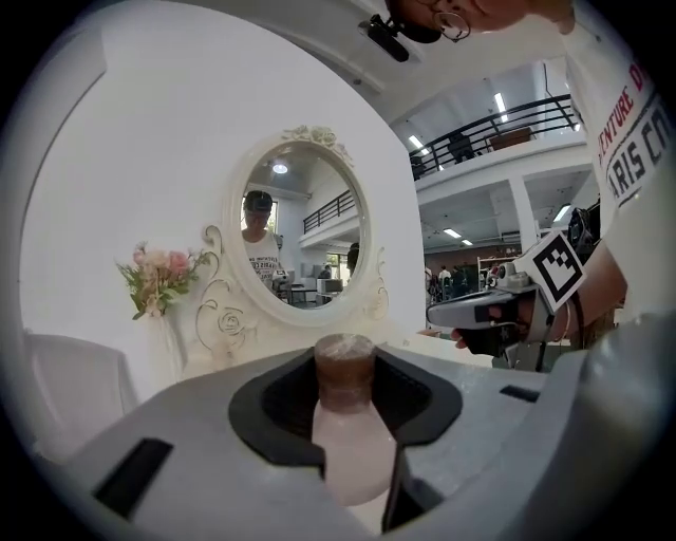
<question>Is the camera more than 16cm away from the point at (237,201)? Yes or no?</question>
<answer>Yes</answer>
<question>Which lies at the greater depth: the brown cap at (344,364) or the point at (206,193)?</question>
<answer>The point at (206,193)</answer>
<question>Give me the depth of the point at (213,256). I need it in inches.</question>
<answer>12.6in</answer>
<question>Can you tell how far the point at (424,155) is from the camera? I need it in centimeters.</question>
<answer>282.7cm</answer>
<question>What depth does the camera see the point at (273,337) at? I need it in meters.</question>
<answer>0.398m</answer>
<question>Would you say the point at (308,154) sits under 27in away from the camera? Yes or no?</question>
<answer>Yes</answer>
